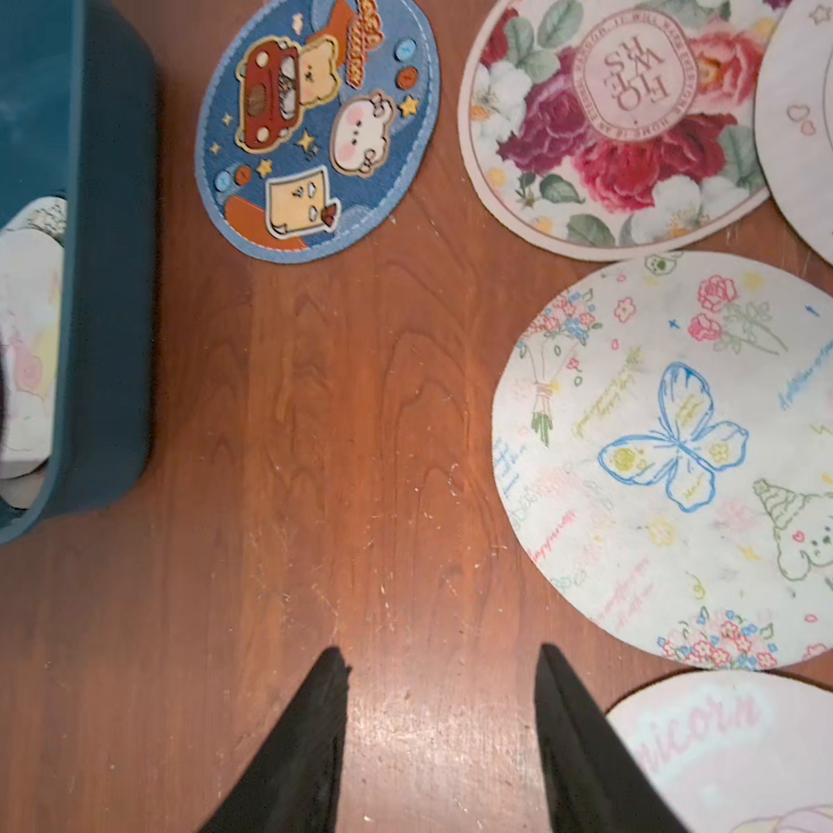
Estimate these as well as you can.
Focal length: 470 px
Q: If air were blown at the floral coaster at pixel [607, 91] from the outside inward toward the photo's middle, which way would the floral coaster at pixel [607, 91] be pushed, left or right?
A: Left.
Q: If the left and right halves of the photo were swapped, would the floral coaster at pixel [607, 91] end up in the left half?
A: Yes.
